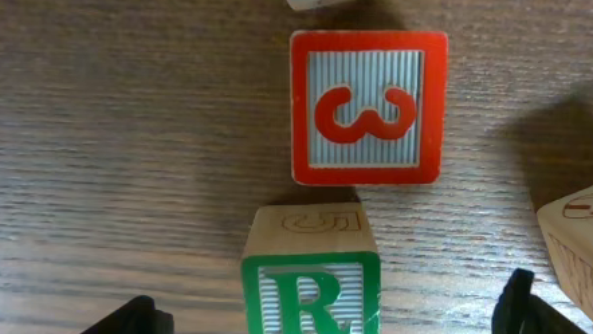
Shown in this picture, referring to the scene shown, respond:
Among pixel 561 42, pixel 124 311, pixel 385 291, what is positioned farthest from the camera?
pixel 385 291

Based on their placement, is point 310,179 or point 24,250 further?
point 24,250

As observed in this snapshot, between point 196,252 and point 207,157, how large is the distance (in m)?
0.03

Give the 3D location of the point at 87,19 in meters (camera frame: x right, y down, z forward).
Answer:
(-0.054, -0.038, 0.113)

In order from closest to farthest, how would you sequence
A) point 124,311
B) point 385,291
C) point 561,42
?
point 124,311, point 561,42, point 385,291

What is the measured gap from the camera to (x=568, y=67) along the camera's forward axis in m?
0.11

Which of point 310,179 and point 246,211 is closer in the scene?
point 310,179

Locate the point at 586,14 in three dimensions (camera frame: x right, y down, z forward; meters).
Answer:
(0.074, -0.039, 0.108)

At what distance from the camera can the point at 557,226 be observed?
0.370ft

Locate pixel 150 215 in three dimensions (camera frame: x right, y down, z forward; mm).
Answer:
(-42, 14, 127)

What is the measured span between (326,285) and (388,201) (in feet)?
0.12

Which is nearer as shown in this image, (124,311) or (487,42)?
(124,311)

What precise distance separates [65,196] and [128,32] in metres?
0.05

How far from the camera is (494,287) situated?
129 mm

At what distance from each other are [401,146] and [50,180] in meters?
0.10

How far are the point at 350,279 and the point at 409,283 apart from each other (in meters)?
0.04

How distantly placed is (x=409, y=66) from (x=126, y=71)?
0.246 feet

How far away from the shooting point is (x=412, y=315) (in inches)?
5.22

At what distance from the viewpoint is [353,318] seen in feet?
0.32

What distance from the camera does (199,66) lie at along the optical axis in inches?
4.52

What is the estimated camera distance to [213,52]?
0.11 meters

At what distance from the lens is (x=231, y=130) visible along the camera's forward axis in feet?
0.39

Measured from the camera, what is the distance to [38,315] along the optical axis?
5.40 inches
